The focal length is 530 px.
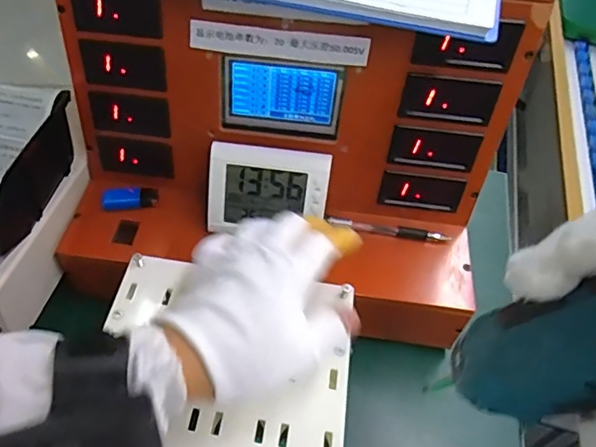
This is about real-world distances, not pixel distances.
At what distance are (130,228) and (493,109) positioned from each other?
369 millimetres

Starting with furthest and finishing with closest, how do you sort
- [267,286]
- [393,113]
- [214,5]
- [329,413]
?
[393,113] > [214,5] > [329,413] > [267,286]

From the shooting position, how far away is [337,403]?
34.8 cm

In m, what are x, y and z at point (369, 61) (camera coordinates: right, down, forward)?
(0.060, -0.137, 0.452)

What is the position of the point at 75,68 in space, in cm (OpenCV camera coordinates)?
(-21.0, -14.6, 48.4)

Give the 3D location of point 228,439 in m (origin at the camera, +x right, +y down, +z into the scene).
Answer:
(-0.044, 0.135, 0.328)

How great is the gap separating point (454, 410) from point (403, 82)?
312mm

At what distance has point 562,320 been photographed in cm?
17.1

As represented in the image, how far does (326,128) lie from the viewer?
50.6 cm

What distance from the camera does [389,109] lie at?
0.48m

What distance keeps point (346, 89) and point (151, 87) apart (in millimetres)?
183

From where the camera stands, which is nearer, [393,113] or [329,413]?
[329,413]

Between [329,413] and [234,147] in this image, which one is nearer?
[329,413]

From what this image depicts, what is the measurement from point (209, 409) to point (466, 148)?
1.067 feet

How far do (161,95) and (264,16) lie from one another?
0.13 meters

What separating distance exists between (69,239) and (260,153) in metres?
0.22

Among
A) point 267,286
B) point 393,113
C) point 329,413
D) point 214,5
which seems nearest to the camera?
point 267,286

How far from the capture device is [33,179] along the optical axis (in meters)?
0.47

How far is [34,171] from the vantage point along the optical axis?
0.47m

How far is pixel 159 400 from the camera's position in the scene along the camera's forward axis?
0.26 metres

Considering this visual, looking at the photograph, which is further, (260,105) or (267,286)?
(260,105)

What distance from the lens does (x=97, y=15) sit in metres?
0.45

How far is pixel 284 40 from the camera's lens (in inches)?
17.63
